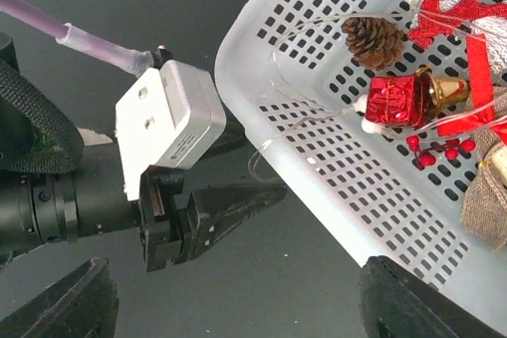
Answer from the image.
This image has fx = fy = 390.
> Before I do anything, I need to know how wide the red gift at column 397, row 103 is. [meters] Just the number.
0.041
